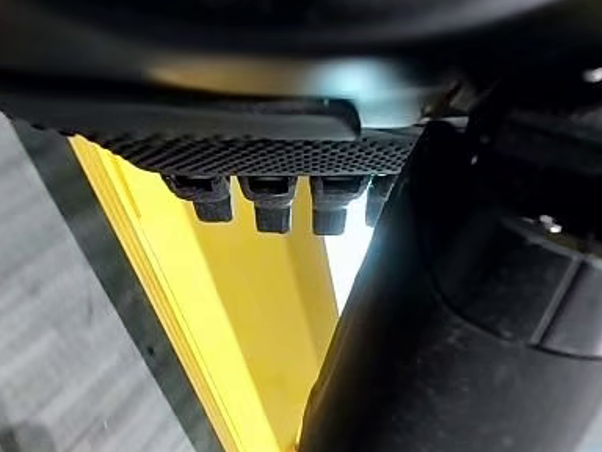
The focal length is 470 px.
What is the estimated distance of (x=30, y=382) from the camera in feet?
2.539

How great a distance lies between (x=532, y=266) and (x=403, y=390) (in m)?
0.025

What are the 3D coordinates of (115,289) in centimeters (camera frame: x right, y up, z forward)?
(-35.1, -12.2, 90.7)

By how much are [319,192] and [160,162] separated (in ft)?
0.213

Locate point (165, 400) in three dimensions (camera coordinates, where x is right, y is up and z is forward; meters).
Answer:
(-0.310, -0.405, 1.079)

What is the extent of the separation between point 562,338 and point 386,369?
2.3 centimetres

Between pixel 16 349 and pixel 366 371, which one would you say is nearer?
pixel 366 371

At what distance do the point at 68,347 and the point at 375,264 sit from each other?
892 millimetres

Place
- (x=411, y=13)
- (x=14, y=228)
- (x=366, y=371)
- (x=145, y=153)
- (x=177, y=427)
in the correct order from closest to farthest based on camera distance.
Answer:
(x=411, y=13)
(x=366, y=371)
(x=145, y=153)
(x=14, y=228)
(x=177, y=427)

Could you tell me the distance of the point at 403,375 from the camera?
0.213 ft

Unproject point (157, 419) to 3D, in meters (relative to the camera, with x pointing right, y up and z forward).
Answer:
(-0.325, -0.442, 1.064)

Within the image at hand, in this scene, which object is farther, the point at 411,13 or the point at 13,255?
the point at 13,255

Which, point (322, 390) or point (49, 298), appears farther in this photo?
point (49, 298)

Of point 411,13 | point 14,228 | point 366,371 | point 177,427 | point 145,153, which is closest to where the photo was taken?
point 411,13

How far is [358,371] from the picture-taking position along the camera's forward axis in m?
0.069

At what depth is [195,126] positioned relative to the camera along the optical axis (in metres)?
0.066

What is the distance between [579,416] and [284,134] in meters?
0.057

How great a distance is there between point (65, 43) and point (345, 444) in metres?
0.065

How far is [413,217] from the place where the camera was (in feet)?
0.208

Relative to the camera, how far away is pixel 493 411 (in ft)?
0.207

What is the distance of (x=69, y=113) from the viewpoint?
0.208 ft

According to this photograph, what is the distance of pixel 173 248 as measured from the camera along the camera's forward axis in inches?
28.84

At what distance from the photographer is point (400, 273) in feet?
0.210
